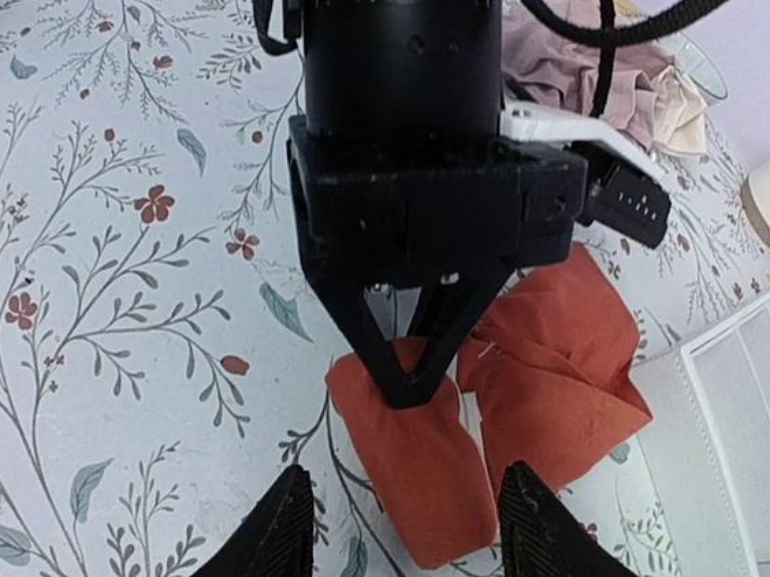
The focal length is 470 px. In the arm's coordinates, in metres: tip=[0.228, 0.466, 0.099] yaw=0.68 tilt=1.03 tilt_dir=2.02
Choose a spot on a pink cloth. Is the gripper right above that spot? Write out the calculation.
Pink cloth: pixel (655, 105)
Where the gripper would land: (333, 491)
Offset right in the image ~ 0.235 m
Offset up in the image ~ 0.257 m
Image right, in the arm's axes = (cos(yaw), sin(yaw)) = (cos(0.68), sin(0.68)) = (0.778, 0.629)
Image up, in the arm's axes = (-sin(yaw), cos(yaw)) = (-0.629, 0.778)
Move = offset right * image right + offset up * image up = 0.235 * (0.778, 0.629) + 0.257 * (-0.629, 0.778) = (0.021, 0.348) m
New position = tip + move = (0.228, 0.466) + (0.021, 0.348) = (0.249, 0.814) m
Distance to move = sqrt(0.021**2 + 0.348**2) = 0.349 m
Lined up (within 0.02 m)? 0.349 >= 0.02, so no
